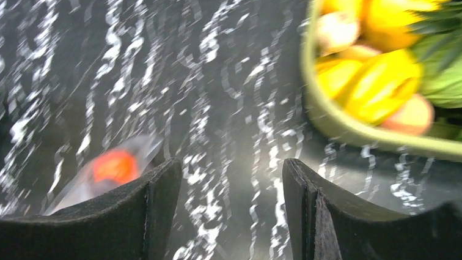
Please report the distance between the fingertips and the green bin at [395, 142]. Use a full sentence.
From the end effector fingertips to the green bin it is 13.9 cm.
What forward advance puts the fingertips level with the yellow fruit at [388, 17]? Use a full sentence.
Looking down the gripper's axis, the fingertips are behind the yellow fruit at [388, 17] by 19.0 cm.
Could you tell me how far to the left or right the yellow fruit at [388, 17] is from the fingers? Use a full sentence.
Measured left/right from the fingertips, the yellow fruit at [388, 17] sits 16.5 cm to the right.
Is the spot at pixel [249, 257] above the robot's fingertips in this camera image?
No.
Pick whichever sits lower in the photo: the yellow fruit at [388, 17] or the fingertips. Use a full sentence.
The fingertips are lower in the photo.
